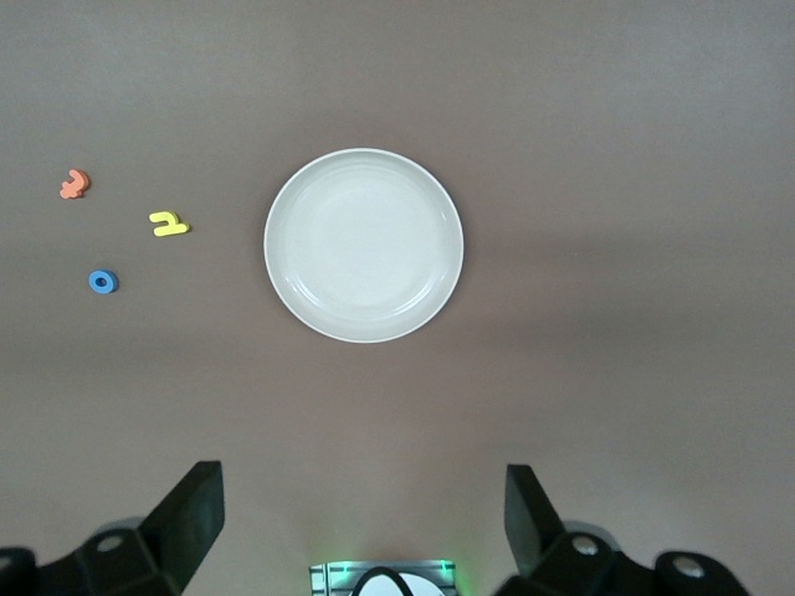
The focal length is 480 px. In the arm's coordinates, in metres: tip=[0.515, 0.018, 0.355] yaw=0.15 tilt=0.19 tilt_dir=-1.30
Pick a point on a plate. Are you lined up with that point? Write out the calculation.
Plate: at (365, 236)
Where the gripper would land: (378, 255)
Error right in the picture: about -0.012 m
Error up in the picture: about 0.020 m
Picture right, in the arm's axes = (cos(yaw), sin(yaw)) = (cos(0.15), sin(0.15)) = (0.989, 0.149)
Picture up, in the arm's axes = (-sin(yaw), cos(yaw)) = (-0.149, 0.989)
Move = error right * picture right + error up * picture up = -0.012 * (0.989, 0.149) + 0.020 * (-0.149, 0.989) = (-0.015, 0.018) m
Goal = tip + move = (0.515, 0.018) + (-0.015, 0.018) = (0.500, 0.036) m
Length of the move = sqrt((-0.015)^2 + 0.018^2) = 0.023 m
Lined up (within 0.02 m)? 0.023 >= 0.02, so no
